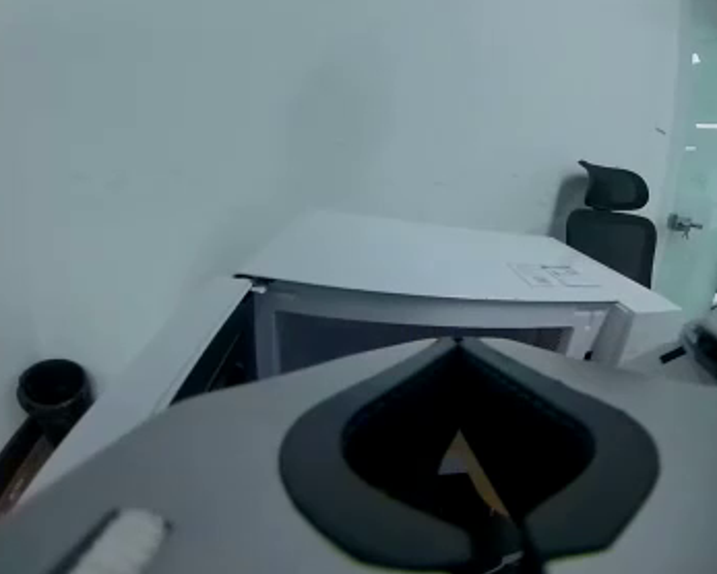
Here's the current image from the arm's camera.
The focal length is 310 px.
Which one is closer to the lens, point (482, 242) or point (575, 285), in this image?
Options: point (482, 242) | point (575, 285)
-> point (575, 285)
How far does the microwave at (428, 267) lie from the point of view of this shot?
Options: 31 cm | 66 cm
-> 31 cm
Along the viewing direction, how far away is point (317, 201)?
Options: 43 cm | 83 cm
-> 83 cm
Say the depth of point (472, 279).
Options: 29 cm | 56 cm
-> 29 cm
Checking: how far is point (286, 3) from my camera right now?
Options: 15 cm | 60 cm | 30 cm
-> 60 cm
Quick one: point (546, 195) or point (191, 327), which is farther out from the camera?
Options: point (191, 327) | point (546, 195)
-> point (546, 195)
Estimate how far point (472, 279) lies from the microwave at (428, 267) in the physical scene.
Options: 5 cm | 3 cm | 7 cm
-> 5 cm
For the log: distance between point (482, 242) and point (286, 3)?
Options: 120 cm | 77 cm
-> 77 cm
